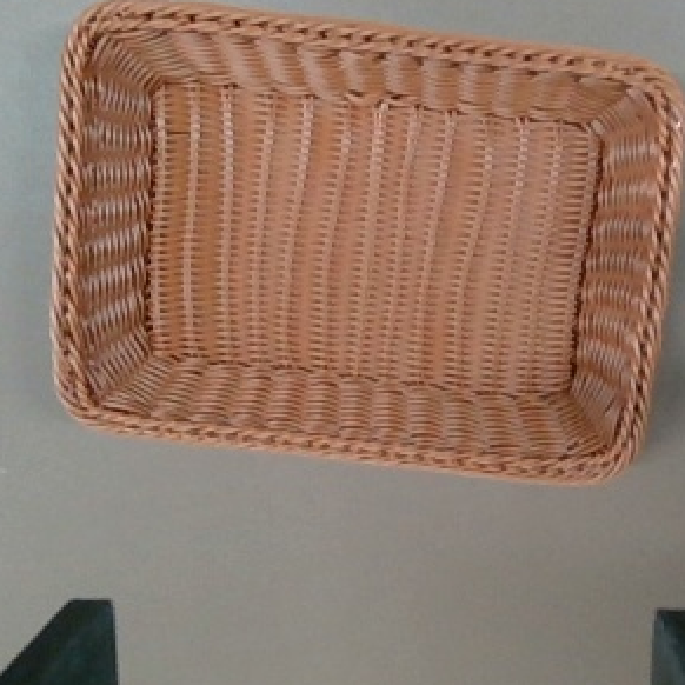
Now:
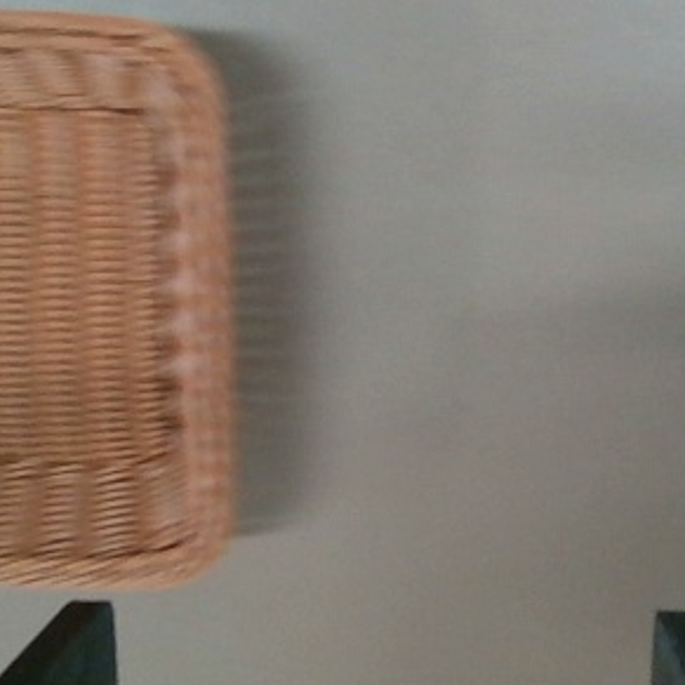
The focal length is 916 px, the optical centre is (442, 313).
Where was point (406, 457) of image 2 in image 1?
out of view
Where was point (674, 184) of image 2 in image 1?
out of view
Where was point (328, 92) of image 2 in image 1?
out of view
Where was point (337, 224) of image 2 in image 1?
out of view
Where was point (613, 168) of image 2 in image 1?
out of view
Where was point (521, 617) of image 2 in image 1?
out of view
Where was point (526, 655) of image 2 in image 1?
out of view
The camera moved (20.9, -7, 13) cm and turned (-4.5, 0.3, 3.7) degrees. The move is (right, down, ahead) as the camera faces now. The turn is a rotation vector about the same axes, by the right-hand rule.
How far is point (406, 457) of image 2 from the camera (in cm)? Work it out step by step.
Match in image 1: out of view, so can't triangulate
Estimated depth ~ 45.9 cm
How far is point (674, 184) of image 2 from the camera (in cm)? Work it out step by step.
Match in image 1: out of view, so can't triangulate
Estimated depth ~ 43.1 cm
